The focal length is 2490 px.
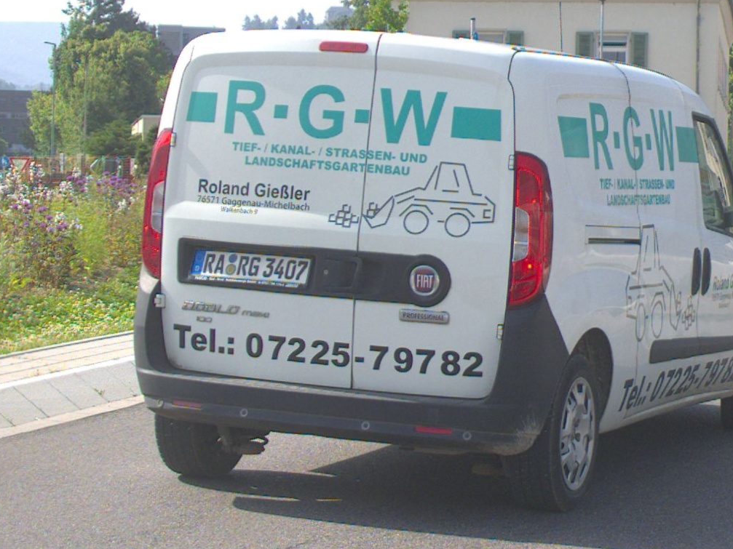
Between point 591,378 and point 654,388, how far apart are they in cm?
68

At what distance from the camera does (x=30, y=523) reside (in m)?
9.40

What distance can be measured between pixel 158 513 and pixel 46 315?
28.1ft

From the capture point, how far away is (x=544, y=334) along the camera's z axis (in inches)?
357

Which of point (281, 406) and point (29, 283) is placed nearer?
point (281, 406)

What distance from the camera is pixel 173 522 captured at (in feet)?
31.1

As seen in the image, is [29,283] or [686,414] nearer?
[686,414]

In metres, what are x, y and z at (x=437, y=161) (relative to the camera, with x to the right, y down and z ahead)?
(0.26, -0.41, 9.06)

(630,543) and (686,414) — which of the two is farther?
(686,414)

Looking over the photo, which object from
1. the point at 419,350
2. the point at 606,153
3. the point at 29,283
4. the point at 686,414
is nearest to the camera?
the point at 419,350

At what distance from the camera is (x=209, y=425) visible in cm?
937

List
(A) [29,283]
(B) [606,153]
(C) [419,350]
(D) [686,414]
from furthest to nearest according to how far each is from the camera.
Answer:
(A) [29,283] > (D) [686,414] > (B) [606,153] > (C) [419,350]

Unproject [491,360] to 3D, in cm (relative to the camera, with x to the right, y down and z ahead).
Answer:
(45, 31, 900)

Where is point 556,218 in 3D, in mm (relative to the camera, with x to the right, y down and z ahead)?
(697, -205, 9139)

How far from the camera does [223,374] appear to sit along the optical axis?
30.8ft

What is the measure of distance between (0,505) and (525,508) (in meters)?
2.05

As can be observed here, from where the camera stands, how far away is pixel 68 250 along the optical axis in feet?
69.3

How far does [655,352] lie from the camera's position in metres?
10.3

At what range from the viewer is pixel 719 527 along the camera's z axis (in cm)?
978

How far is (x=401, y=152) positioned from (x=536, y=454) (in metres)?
1.21

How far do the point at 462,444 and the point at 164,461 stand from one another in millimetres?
1432

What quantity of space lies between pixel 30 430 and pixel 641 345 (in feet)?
10.5

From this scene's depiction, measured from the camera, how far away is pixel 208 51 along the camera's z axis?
9.44 m
